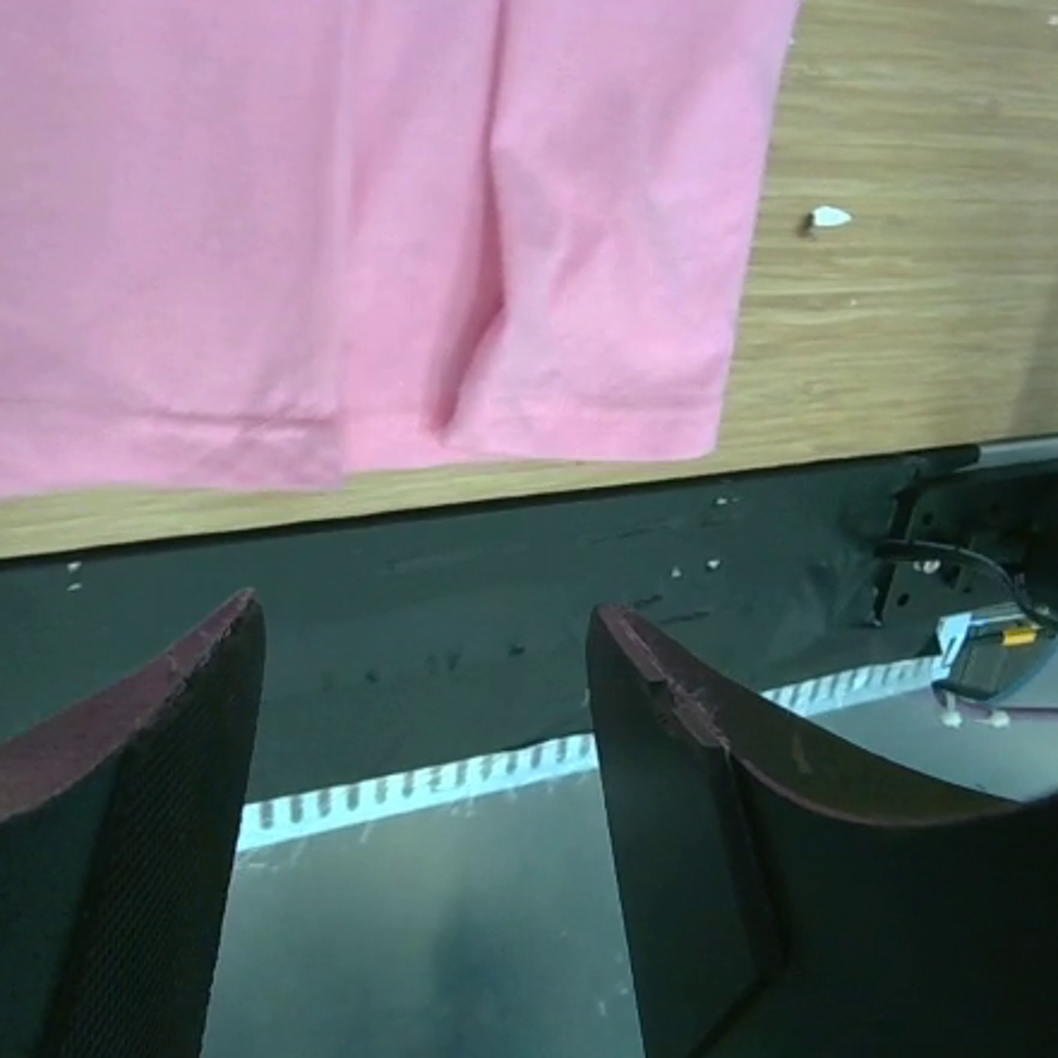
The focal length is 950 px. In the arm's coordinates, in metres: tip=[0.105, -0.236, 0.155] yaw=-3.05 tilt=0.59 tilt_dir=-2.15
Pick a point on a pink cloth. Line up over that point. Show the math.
Pink cloth: pixel (262, 207)
Spot straight below the gripper: (241, 383)
Offset right in the picture: about 0.009 m
Offset up in the picture: about 0.048 m
Picture right, in the arm's axes = (cos(yaw), sin(yaw)) = (cos(-3.05), sin(-3.05)) = (-0.996, -0.091)
Picture up, in the arm's axes = (-sin(yaw), cos(yaw)) = (0.091, -0.996)
Move = offset right * picture right + offset up * picture up = 0.009 * (-0.996, -0.091) + 0.048 * (0.091, -0.996) = (-0.005, -0.049) m
Target = tip + move = (0.105, -0.236) + (-0.005, -0.049) = (0.100, -0.285) m
Distance to move = sqrt((-0.005)^2 + (-0.049)^2) = 0.049 m
Lined up before moving (within 0.02 m)? 0.049 >= 0.02, so no
